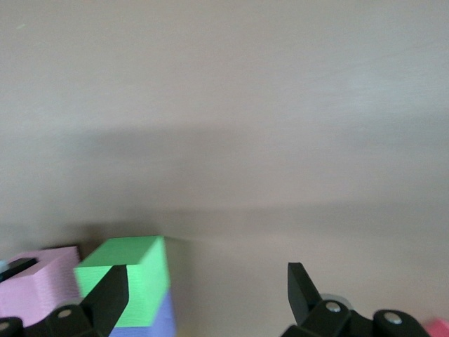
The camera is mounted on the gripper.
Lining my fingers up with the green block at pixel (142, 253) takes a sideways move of 0.07 meters left.
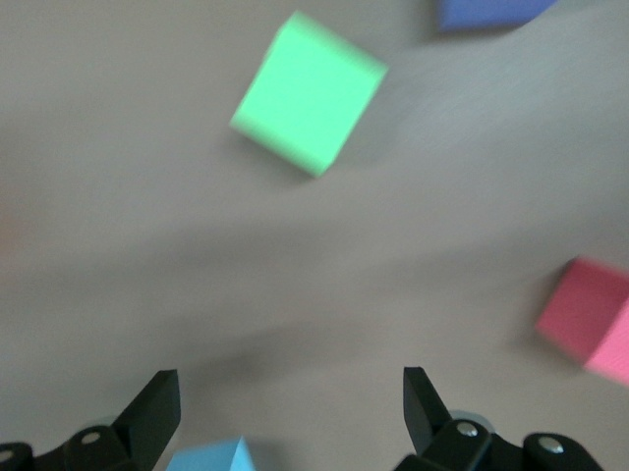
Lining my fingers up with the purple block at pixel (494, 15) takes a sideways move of 0.13 meters right.
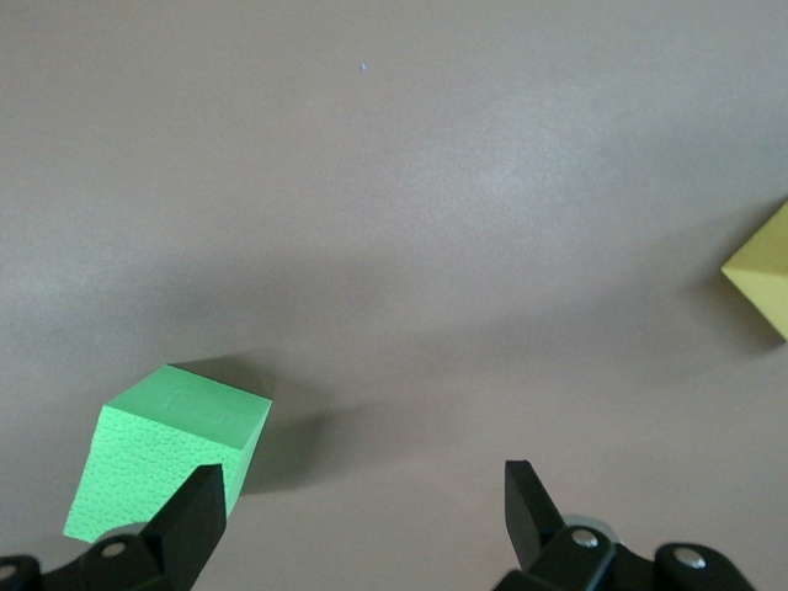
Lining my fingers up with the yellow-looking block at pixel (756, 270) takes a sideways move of 0.19 meters right.
